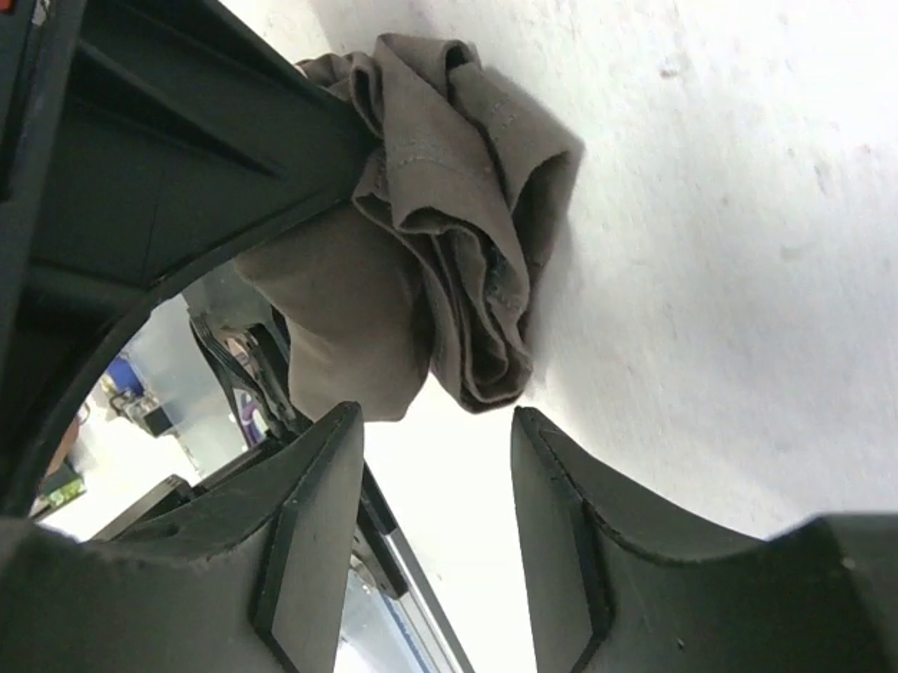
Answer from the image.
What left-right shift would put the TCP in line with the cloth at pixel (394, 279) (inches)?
Close to 0.4 in left.

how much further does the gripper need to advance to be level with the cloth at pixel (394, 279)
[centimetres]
Looks like 3.7 cm.

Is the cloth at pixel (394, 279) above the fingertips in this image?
Yes.

